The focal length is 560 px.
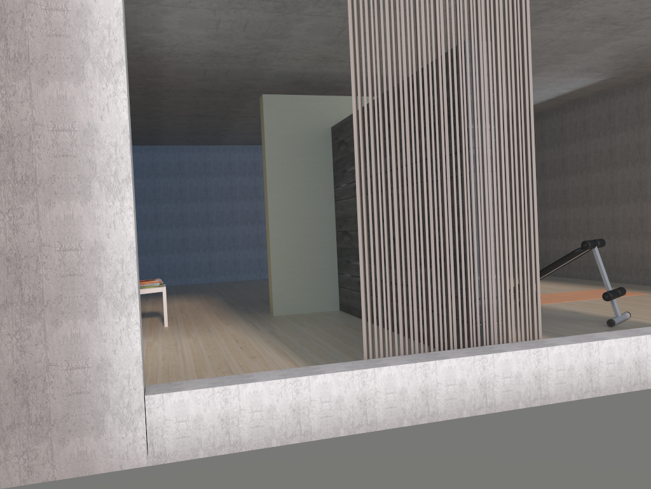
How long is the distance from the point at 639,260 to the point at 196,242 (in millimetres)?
7768

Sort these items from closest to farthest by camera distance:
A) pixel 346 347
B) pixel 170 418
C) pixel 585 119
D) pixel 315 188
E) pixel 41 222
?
pixel 41 222
pixel 170 418
pixel 346 347
pixel 315 188
pixel 585 119

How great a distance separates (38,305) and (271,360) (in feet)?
6.95

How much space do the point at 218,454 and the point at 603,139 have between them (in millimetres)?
7658

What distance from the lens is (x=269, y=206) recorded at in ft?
21.0

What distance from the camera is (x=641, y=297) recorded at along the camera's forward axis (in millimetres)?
6571

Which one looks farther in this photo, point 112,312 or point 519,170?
point 519,170

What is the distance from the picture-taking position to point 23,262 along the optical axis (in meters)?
2.32

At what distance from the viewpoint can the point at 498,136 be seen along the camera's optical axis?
3.23 m

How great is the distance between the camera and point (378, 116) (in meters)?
5.18

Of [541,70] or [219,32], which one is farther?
[541,70]

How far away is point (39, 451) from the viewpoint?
2.35m

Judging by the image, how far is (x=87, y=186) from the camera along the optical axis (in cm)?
239

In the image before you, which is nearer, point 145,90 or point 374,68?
point 374,68

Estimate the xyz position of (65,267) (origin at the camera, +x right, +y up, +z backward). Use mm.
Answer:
(-1090, -95, -2366)

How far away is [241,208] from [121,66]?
9180 millimetres

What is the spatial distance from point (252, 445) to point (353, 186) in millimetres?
3743

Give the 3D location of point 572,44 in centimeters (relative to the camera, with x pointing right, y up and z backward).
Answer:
(258, 209, -589)

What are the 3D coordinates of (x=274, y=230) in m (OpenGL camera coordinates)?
(-0.58, 0.16, -6.42)

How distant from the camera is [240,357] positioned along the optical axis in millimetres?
4346

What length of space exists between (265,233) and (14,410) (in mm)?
9430

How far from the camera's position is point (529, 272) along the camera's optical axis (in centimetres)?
325

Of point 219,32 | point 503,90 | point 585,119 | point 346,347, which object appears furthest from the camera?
point 585,119
